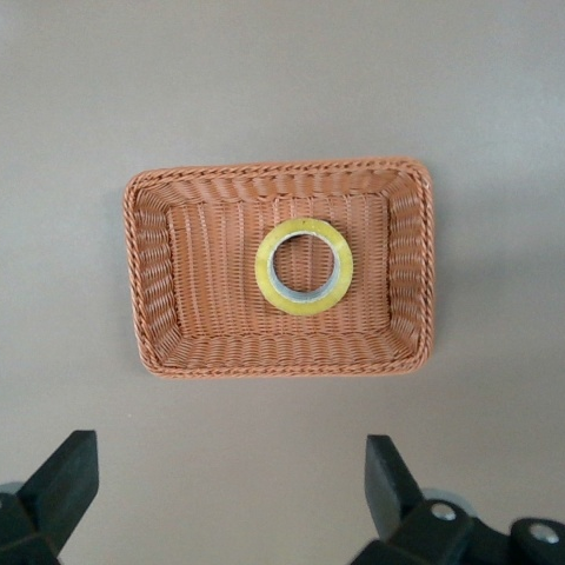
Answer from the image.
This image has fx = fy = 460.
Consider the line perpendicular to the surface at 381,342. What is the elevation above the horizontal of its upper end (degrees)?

27

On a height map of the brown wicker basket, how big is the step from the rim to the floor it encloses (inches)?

2.3

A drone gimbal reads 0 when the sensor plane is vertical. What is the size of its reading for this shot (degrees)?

81

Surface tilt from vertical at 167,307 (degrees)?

24

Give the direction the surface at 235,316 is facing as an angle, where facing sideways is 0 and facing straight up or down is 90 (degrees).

89

